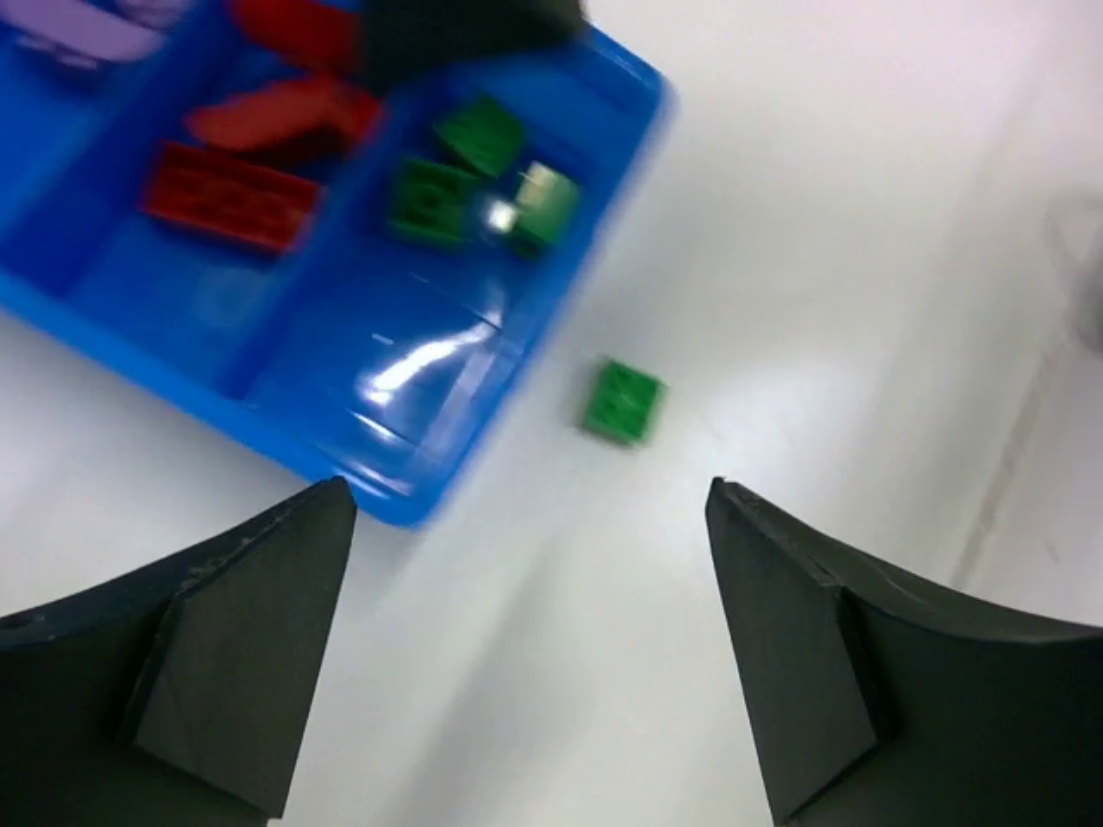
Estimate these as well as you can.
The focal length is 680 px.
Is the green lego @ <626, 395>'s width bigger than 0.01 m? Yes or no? yes
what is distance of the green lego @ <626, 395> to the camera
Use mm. 315 mm
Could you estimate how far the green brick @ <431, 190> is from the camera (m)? 0.30 m
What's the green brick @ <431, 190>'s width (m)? 0.03 m
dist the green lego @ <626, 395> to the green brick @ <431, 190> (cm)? 13 cm
